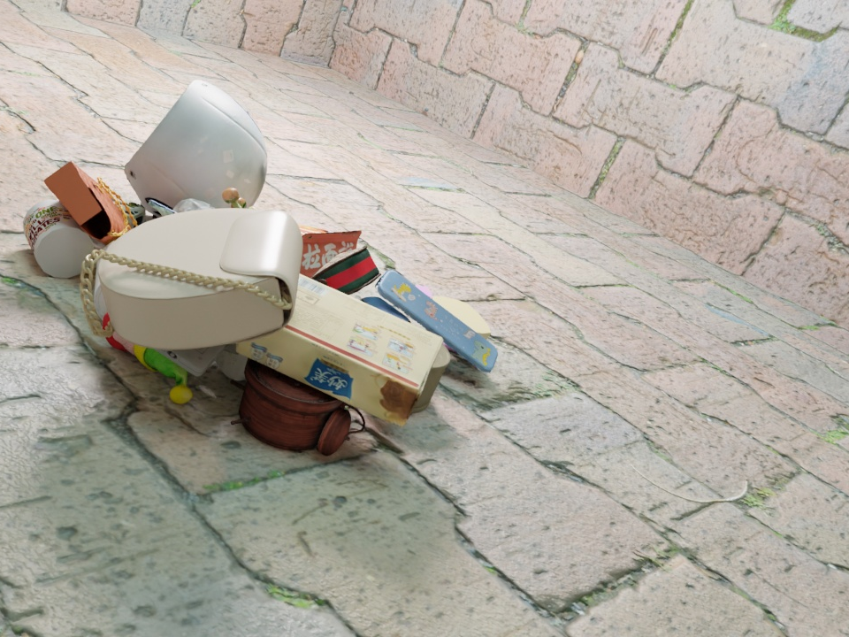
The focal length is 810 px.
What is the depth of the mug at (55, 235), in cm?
110.4
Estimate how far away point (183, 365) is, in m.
0.895
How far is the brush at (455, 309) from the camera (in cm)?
137.4
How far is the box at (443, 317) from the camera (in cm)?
121.4
